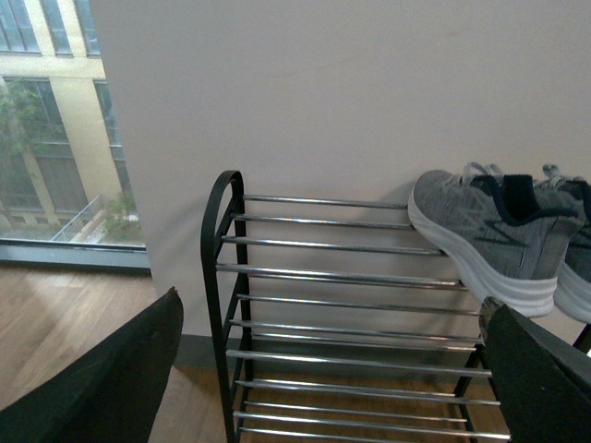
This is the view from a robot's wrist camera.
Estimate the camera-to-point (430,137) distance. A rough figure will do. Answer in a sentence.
I'd estimate 21 inches.
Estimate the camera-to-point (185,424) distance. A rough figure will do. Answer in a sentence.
I'd estimate 31 inches.
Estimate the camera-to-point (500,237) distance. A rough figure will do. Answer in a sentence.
I'd estimate 14 inches.
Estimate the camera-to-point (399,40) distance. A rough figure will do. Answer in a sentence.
I'd estimate 18 inches.
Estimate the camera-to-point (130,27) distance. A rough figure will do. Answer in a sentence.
I'd estimate 19 inches.
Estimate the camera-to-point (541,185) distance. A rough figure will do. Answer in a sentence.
I'd estimate 17 inches.
